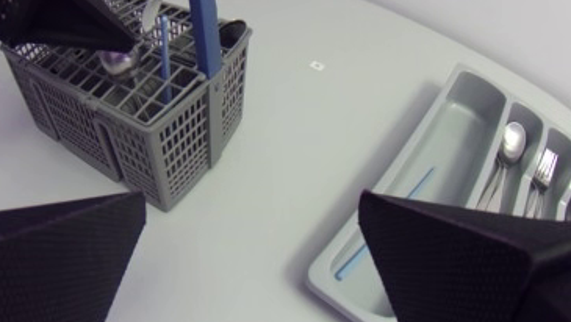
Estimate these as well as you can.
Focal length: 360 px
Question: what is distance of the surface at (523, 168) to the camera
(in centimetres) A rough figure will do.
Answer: About 37 cm.

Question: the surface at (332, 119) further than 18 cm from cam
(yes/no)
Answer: yes

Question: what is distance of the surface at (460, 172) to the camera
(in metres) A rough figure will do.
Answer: Approximately 0.39 m.

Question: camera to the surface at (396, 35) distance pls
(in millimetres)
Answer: Maybe 563 mm.

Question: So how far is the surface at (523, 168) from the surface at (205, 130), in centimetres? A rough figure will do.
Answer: I'd say 37 cm.

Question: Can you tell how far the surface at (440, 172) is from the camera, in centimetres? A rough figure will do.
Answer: That's 38 cm.

